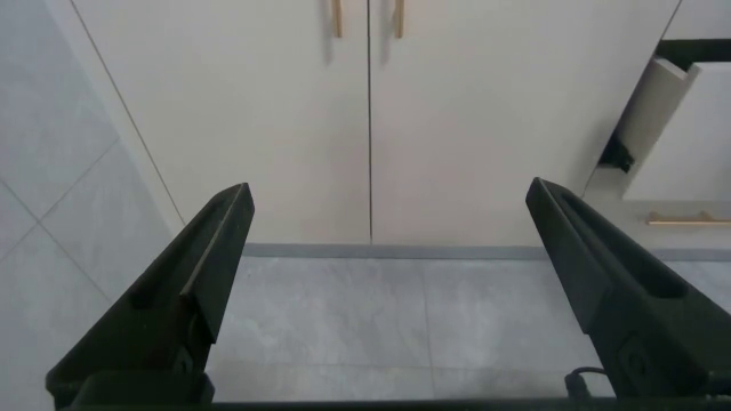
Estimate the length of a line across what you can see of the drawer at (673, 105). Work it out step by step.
Actual span ≈ 24.4 cm
Edge pixels: (673, 41), (673, 200)
Apparent span = 200 − 41 = 159 px
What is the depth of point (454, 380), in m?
0.713
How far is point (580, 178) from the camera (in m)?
0.661
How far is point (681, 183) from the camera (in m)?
0.571
